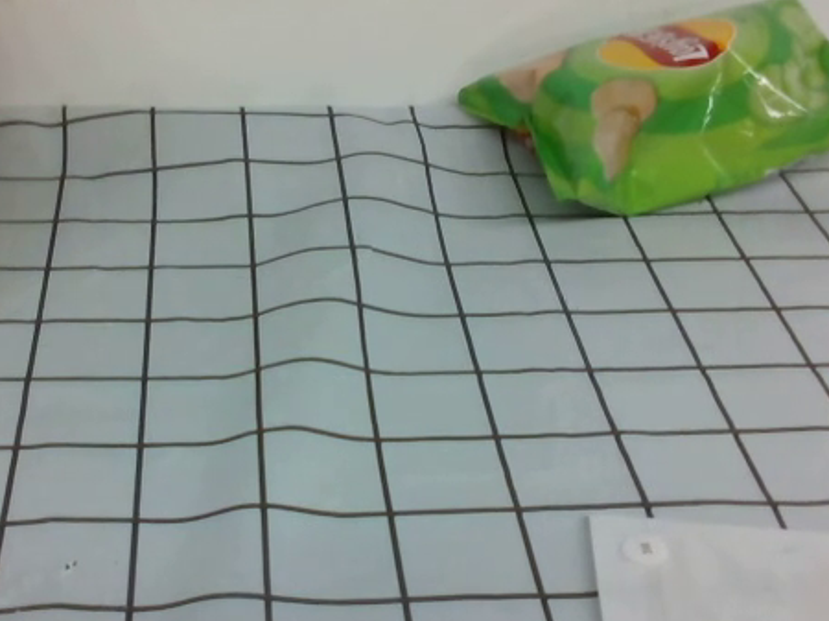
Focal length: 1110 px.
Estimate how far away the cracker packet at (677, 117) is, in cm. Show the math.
True span ≈ 8.6 cm
Edges: (654, 30), (699, 197)
Span in pixels = √((699 − 654)² + (197 − 30)²) = 173 px
Depth = focal length × true span ÷ span in pixels = 1110 × 8.6 ÷ 173 = 55.2 cm
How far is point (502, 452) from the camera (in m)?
0.445
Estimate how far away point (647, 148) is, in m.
0.551
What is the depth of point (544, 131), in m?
0.566
